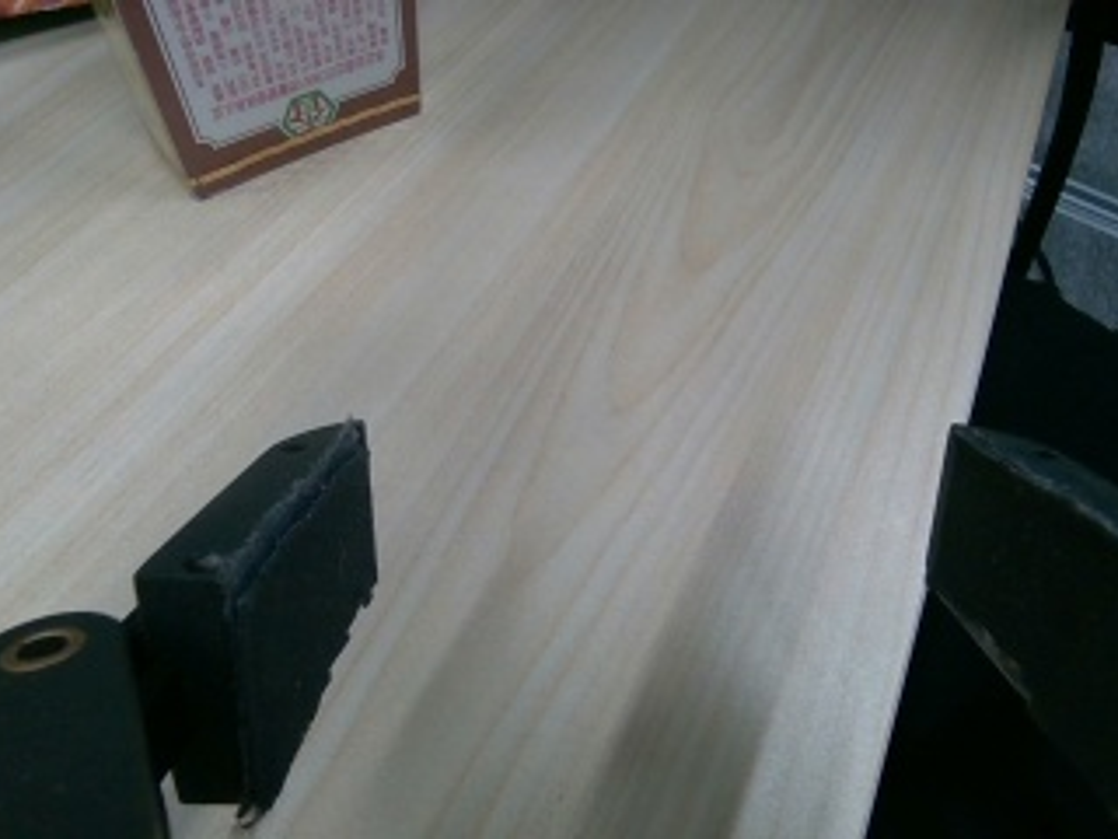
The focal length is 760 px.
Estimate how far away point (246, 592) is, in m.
0.065
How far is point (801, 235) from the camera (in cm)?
18.7
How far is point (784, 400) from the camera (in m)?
0.161
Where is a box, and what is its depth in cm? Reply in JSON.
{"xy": [281, 78], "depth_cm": 16.0}
